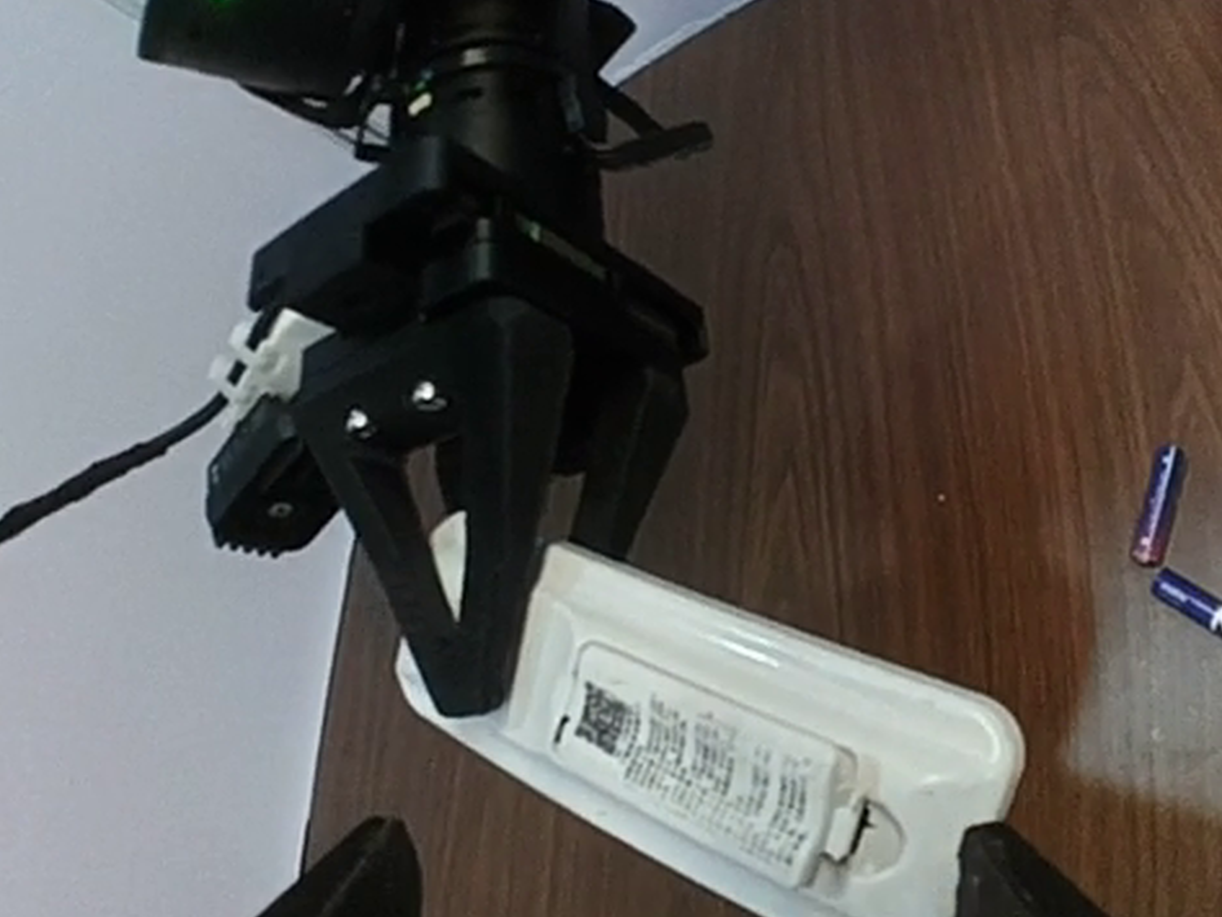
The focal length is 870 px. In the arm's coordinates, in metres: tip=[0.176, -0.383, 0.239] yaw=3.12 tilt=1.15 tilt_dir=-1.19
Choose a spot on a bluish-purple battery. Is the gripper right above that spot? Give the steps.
Bluish-purple battery: at (1156, 523)
Where the gripper would land: (862, 876)
Gap right in the image ≈ 0.031 m
Gap up in the image ≈ 0.114 m
Image right, in the arm's axes = (cos(yaw), sin(yaw)) = (cos(3.12), sin(3.12)) = (-1.000, 0.022)
Image up, in the arm's axes = (-sin(yaw), cos(yaw)) = (-0.022, -1.000)
Move = gap right · image right + gap up · image up = 0.031 · (-1.000, 0.022) + 0.114 · (-0.022, -1.000) = (-0.034, -0.113) m
Goal = tip + move = (0.176, -0.383) + (-0.034, -0.113) = (0.142, -0.496) m
Distance to move = √((-0.034)² + (-0.113)²) = 0.118 m
Lined up (within 0.02 m)? 0.118 ≥ 0.02, so no
